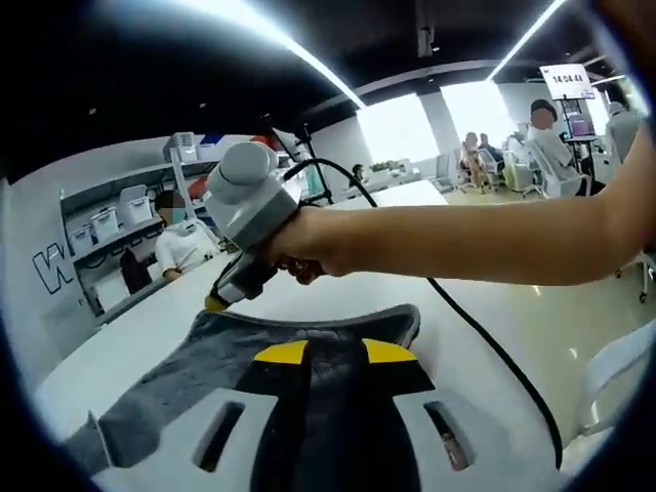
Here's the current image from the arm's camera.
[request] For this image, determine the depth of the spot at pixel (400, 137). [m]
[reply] 4.560 m
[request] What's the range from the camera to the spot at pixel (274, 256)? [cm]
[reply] 17.4 cm
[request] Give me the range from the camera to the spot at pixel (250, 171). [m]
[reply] 0.139 m
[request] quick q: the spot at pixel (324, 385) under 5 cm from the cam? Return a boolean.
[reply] false
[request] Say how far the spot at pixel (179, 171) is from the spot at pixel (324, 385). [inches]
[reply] 104.1 in
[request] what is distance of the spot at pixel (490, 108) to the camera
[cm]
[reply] 333.6 cm
